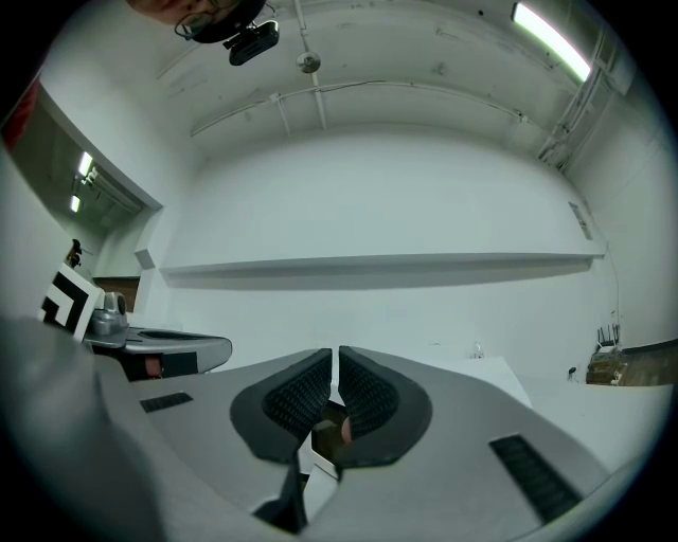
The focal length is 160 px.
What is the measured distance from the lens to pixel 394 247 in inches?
33.69

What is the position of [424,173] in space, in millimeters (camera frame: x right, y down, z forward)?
(670, -738, 1044)

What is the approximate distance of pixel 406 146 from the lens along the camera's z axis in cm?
118.3

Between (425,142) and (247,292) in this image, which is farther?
(425,142)

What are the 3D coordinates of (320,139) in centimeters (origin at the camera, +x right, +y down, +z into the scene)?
(-17.0, -129.7, 134.7)

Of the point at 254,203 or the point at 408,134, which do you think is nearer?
the point at 254,203

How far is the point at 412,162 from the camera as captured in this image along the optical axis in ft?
3.601

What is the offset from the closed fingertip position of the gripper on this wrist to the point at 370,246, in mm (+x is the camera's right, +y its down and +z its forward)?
(189, -177, 768)

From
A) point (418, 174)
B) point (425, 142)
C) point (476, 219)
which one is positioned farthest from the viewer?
point (425, 142)

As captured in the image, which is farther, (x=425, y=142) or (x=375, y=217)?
(x=425, y=142)

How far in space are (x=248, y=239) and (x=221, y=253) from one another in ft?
0.762

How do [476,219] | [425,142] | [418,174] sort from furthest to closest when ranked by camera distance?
[425,142]
[418,174]
[476,219]

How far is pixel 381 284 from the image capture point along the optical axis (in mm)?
947

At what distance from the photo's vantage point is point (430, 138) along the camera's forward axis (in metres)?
1.224

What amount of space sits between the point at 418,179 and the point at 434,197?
0.196 meters

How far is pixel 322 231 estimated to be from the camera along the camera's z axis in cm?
94.4

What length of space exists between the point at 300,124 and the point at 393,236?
66.35 inches

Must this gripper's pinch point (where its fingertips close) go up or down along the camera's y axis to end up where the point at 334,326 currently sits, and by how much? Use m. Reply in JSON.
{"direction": "down", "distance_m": 0.284}

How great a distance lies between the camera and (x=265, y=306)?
3.227 feet

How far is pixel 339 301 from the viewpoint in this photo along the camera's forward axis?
94.3 cm

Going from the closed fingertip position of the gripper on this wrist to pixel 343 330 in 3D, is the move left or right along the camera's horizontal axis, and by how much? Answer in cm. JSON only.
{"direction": "right", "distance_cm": 4.3}

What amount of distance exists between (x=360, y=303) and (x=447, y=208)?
0.855 metres

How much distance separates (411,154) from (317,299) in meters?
1.410

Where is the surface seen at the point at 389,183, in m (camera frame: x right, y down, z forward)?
(0.367, -0.602, 1.030)

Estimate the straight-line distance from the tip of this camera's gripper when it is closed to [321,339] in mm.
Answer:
855

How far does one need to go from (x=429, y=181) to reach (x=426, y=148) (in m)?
0.498

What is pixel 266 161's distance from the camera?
4.317 ft
